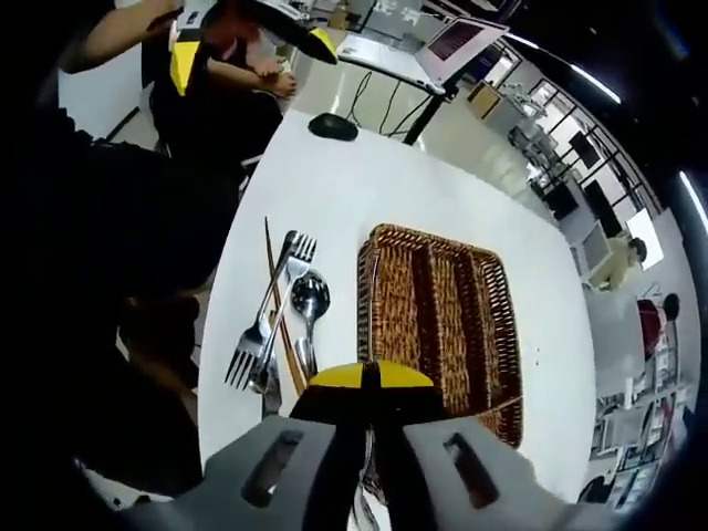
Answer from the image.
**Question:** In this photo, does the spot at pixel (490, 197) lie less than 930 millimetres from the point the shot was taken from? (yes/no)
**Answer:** Yes

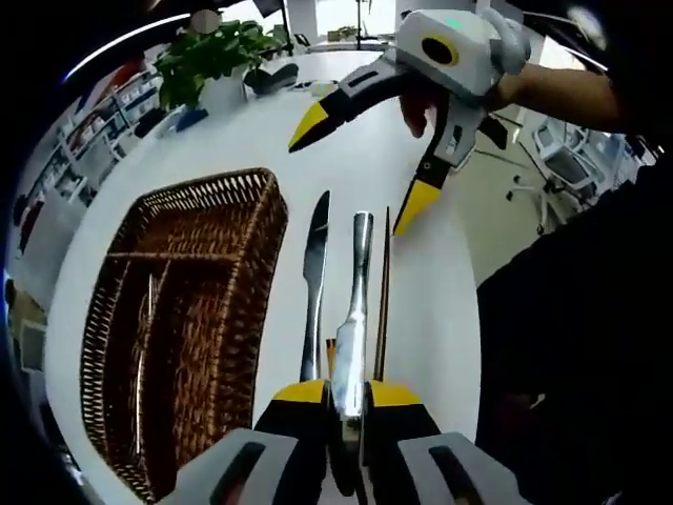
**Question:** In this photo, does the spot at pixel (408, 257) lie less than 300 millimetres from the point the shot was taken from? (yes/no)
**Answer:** Yes

